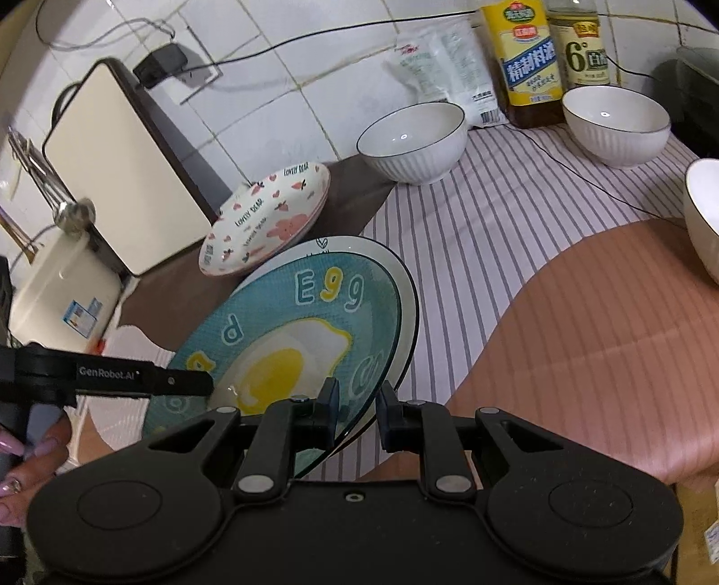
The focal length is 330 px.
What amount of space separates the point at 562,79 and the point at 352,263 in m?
0.349

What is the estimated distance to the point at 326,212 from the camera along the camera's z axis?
0.377 m

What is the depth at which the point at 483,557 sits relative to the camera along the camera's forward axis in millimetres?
38

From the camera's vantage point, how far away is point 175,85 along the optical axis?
0.339m

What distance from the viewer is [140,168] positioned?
40.6cm

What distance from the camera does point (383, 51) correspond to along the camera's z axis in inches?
12.64

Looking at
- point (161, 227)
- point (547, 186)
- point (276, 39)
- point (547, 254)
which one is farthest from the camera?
point (161, 227)

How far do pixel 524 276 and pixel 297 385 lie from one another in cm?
17.1

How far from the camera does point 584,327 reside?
6.98 inches

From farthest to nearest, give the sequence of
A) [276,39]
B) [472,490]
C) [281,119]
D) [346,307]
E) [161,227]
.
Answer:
[161,227]
[281,119]
[276,39]
[346,307]
[472,490]

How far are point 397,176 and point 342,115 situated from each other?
6.75 inches

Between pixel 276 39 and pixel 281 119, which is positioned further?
pixel 281 119

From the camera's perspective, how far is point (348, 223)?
0.343 m

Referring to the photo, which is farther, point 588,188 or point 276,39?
point 276,39

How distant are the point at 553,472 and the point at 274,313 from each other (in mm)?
203

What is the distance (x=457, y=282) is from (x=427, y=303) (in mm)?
28

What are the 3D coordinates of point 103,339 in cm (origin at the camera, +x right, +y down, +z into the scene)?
(-48.4, 5.5, 50.8)

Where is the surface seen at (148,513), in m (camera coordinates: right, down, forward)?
(-0.036, 0.035, 0.042)

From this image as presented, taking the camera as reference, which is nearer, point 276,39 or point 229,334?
point 229,334

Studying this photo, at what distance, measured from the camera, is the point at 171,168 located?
408mm

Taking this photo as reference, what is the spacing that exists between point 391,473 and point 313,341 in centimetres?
9.4

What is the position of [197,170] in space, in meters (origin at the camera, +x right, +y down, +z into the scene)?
(-0.256, -0.228, 0.465)

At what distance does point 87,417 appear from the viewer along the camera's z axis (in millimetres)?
390
